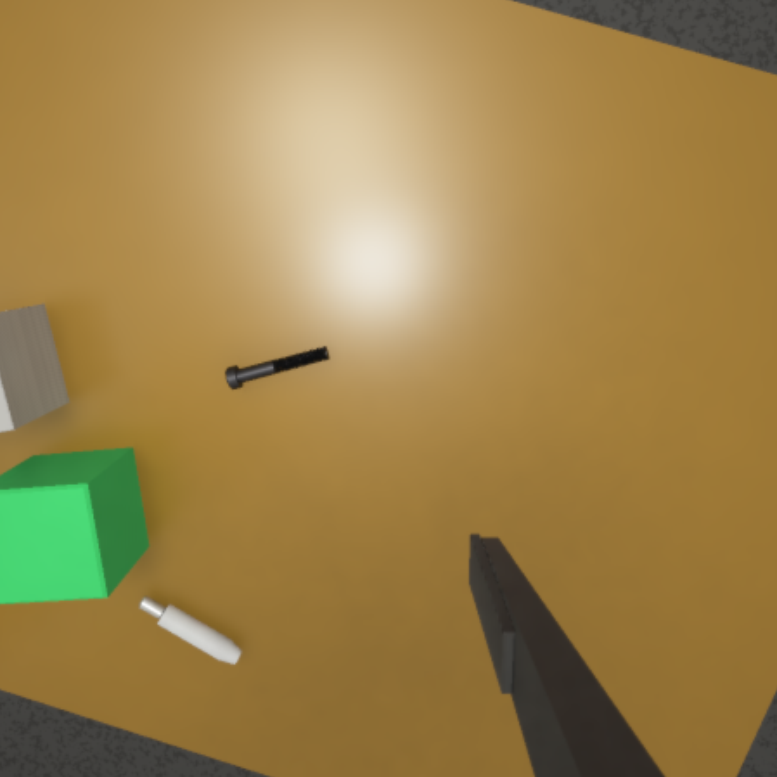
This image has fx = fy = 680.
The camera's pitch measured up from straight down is 13 deg.
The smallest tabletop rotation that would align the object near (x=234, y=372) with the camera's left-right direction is 15 deg.
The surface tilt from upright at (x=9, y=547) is 90 deg.
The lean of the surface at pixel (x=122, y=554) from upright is 0 deg.
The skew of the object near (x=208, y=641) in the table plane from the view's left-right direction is 31 deg.
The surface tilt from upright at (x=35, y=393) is 0 deg.
